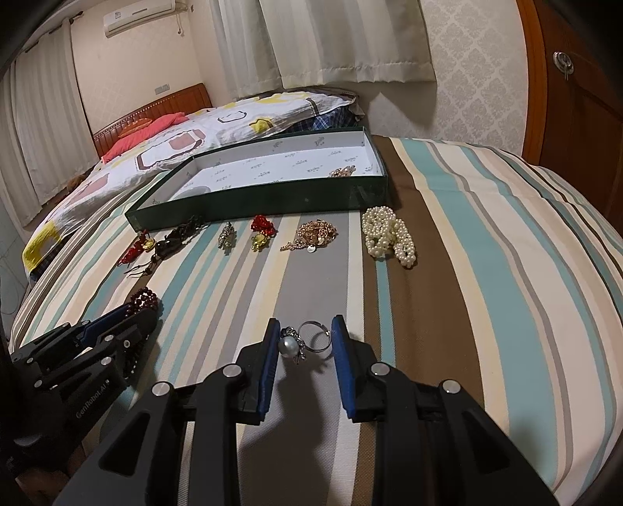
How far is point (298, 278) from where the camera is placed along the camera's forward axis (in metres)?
0.170

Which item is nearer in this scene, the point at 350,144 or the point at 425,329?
the point at 425,329

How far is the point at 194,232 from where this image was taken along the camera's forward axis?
24.1 cm

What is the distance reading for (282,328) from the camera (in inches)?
5.59

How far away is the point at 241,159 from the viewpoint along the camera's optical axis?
400 millimetres

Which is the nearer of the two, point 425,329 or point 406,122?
point 425,329

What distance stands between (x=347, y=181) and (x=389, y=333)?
0.135 meters

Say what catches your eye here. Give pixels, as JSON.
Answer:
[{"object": "pearl ring", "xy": [301, 341]}]

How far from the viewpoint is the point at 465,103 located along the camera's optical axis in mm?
513

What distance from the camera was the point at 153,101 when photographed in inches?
68.78

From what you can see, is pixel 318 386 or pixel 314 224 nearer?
pixel 318 386

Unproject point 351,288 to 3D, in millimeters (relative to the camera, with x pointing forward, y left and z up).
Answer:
(155, -31, -14)

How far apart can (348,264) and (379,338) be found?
63mm

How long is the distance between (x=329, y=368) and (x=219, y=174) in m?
0.365

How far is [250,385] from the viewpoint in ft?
0.235

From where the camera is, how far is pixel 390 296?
14.5 centimetres

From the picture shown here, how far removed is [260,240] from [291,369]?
0.384ft

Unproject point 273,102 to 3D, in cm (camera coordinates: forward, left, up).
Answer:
(85.6, 13.2, 71.8)
